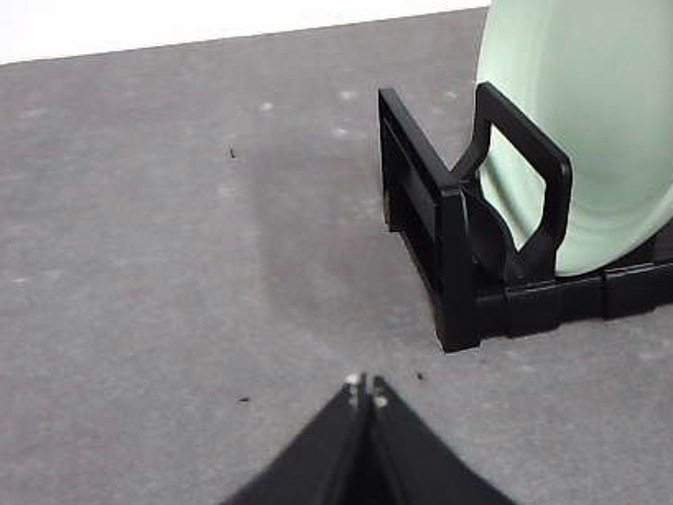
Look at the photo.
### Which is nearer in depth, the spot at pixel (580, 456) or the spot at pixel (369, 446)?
spot at pixel (369, 446)

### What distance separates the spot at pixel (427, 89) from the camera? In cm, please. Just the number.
59.0

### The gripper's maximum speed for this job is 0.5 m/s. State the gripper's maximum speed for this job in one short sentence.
The gripper's maximum speed is 0.5 m/s.

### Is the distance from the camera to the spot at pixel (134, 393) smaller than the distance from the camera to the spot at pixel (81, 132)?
yes

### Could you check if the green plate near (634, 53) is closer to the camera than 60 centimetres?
yes

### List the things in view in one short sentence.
A pale green plate in a black rack sits on a grey surface, with dark gripper tips at the bottom edge.

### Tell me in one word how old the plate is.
Unknown

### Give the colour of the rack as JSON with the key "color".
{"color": "black"}

